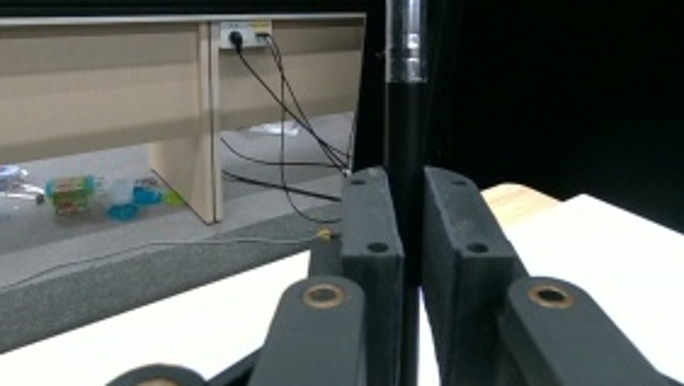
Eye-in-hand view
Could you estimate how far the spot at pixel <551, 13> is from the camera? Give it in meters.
1.179 meters
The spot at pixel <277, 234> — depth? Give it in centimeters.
180.6 centimeters
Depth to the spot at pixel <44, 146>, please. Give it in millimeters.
1475 millimeters
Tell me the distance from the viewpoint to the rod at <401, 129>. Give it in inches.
4.3 inches
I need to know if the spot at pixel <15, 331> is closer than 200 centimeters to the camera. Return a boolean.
True
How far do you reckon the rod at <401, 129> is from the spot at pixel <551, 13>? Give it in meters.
1.236 meters
